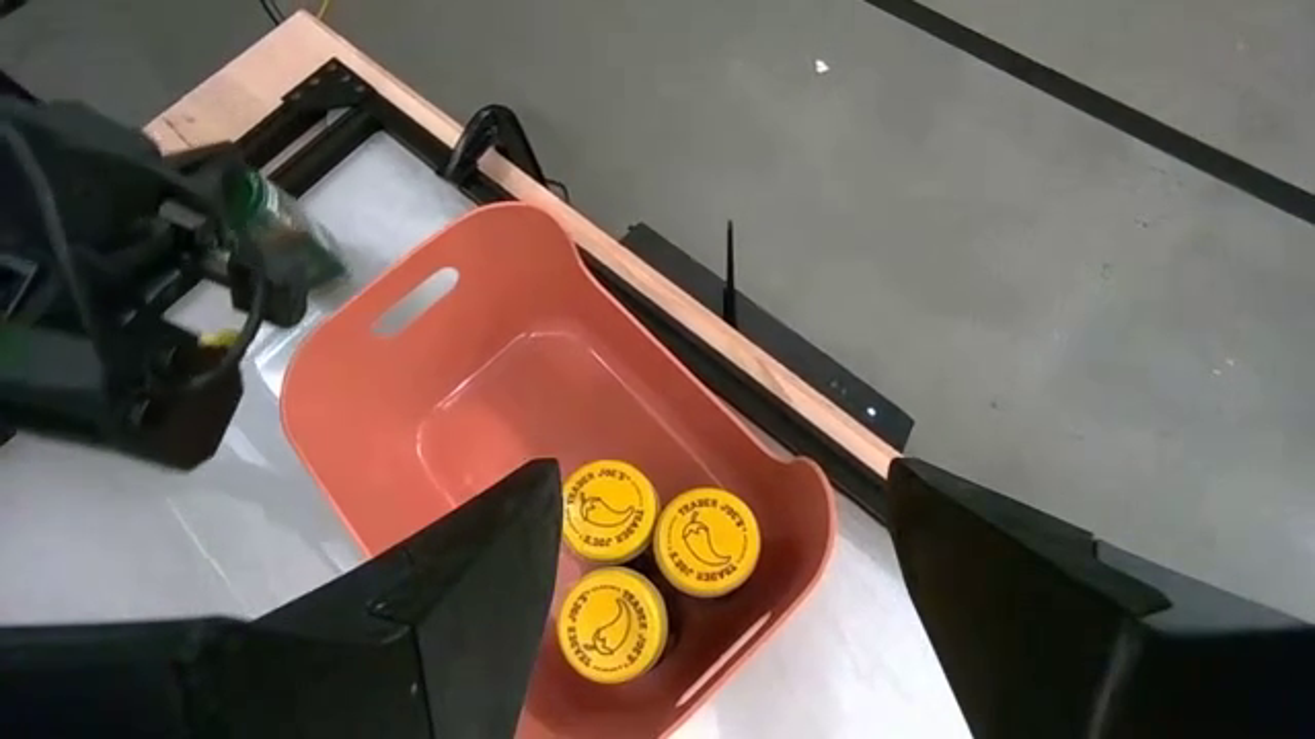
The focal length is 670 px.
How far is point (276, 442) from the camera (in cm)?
47.7
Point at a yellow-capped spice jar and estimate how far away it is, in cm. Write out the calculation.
Position in the image: (613, 608)
Opposite edges: (613, 567), (613, 682)
Size in pixels = 682 - 567 = 115 px
True size ≈ 4.9 cm
Depth = focal length * true size / size in pixels = 670 * 4.9 / 115 = 28.5 cm
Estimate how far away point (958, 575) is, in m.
0.084
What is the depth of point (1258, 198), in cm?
148.3
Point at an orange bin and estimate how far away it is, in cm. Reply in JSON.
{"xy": [522, 372], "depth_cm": 47.3}
